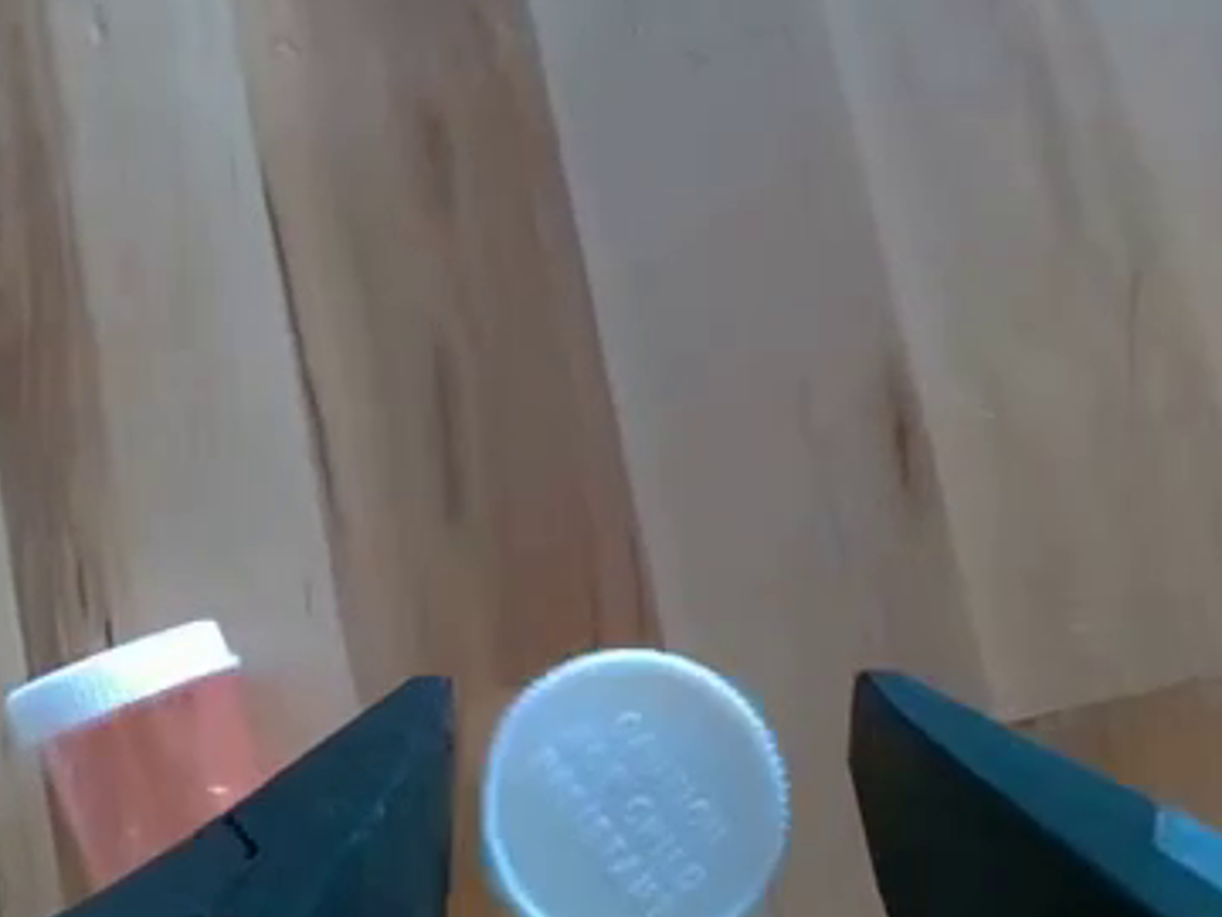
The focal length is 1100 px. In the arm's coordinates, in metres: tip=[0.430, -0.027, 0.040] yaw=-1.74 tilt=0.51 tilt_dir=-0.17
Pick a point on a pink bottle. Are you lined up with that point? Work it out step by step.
Pink bottle: at (134, 728)
Where the gripper would land: (676, 716)
Gap right in the picture ≈ -0.068 m
Gap up in the picture ≈ -0.002 m
Picture right, in the arm's axes = (cos(yaw), sin(yaw)) = (cos(-1.74), sin(-1.74)) = (-0.168, -0.986)
Picture up, in the arm's axes = (-sin(yaw), cos(yaw)) = (0.986, -0.168)
Move = gap right · picture right + gap up · picture up = -0.068 · (-0.168, -0.986) + (-0.002) · (0.986, -0.168) = (0.009, 0.067) m
Target = tip + move = (0.430, -0.027) + (0.009, 0.067) = (0.439, 0.040) m
Length of the move = √(0.009² + 0.067²) = 0.068 m
Lined up (within 0.02 m)? 0.068 ≥ 0.02, so no
